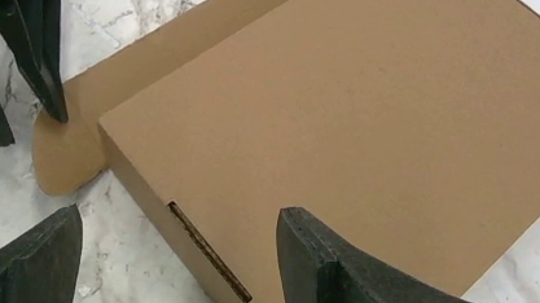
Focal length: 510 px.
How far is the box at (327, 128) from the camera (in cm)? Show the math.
Real span ≈ 23.0 cm
Edge pixels: (192, 10), (487, 268)
Span in pixels = sqrt((487 - 192)^2 + (268 - 10)^2) = 392 px
Depth = focal length * real span / span in pixels = 510 * 23.0 / 392 = 29.9 cm
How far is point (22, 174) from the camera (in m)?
0.320
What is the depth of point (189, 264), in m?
0.286
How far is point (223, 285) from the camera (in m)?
0.243
